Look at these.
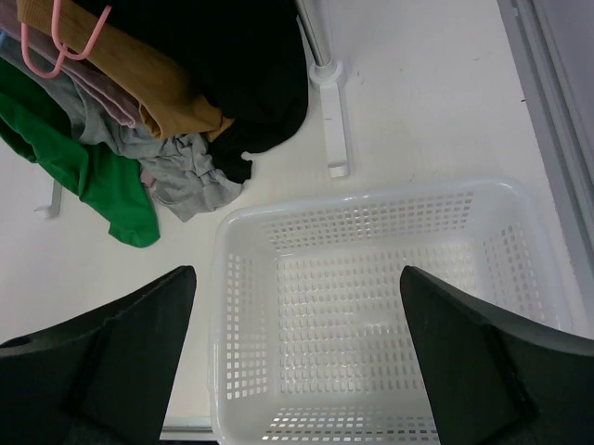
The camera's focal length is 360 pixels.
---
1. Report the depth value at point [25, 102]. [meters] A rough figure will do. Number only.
0.45
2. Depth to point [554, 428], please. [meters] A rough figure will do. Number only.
0.06
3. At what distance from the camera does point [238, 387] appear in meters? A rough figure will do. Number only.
0.40
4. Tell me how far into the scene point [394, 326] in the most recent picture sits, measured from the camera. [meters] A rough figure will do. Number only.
0.45
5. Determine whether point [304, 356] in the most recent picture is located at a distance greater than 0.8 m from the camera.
no
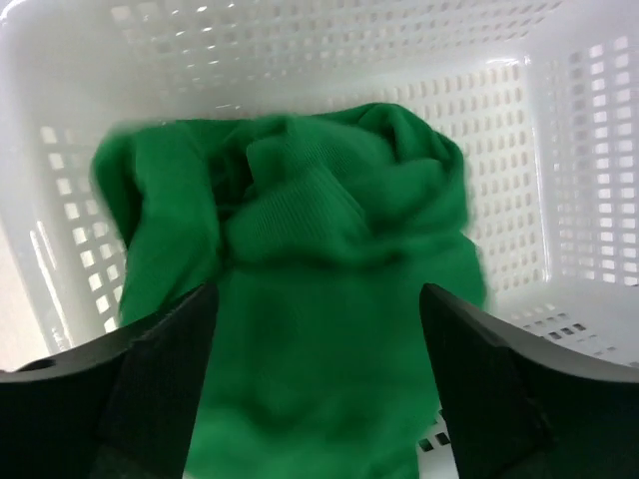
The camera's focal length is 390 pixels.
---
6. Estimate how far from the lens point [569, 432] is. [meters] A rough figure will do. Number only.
0.06
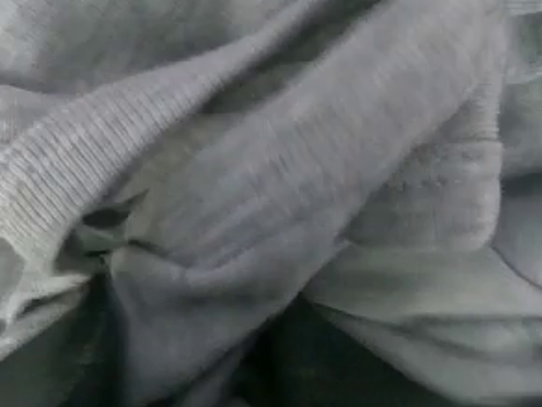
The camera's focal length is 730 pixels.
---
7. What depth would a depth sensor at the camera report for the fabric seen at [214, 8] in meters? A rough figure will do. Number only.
0.11
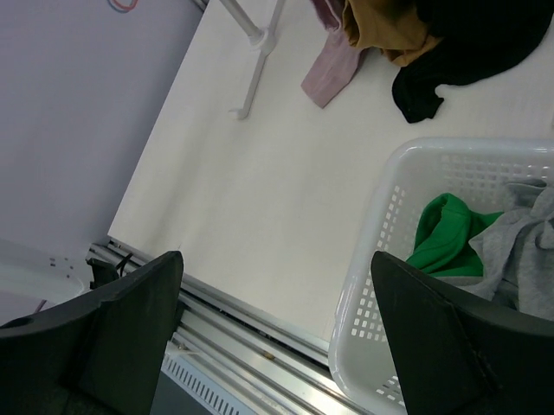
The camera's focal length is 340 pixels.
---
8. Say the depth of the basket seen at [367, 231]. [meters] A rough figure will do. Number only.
0.35
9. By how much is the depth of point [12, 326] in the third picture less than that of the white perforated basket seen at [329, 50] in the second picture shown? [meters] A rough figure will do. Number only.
0.10
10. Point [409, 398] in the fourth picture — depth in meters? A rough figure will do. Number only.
0.11
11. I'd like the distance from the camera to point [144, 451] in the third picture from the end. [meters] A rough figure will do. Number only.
0.09
